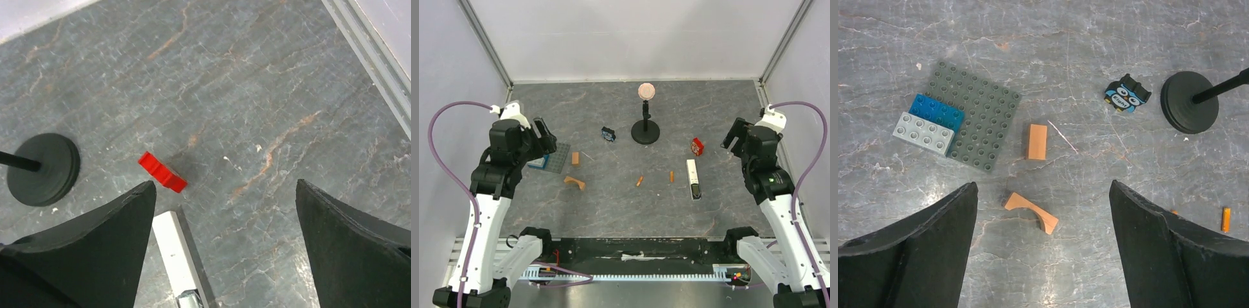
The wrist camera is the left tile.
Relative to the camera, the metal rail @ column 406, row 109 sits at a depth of 35 cm.
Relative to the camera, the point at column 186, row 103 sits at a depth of 43 cm.
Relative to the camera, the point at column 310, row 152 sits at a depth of 36 cm.
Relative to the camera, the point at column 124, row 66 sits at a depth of 47 cm.
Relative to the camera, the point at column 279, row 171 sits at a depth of 37 cm.
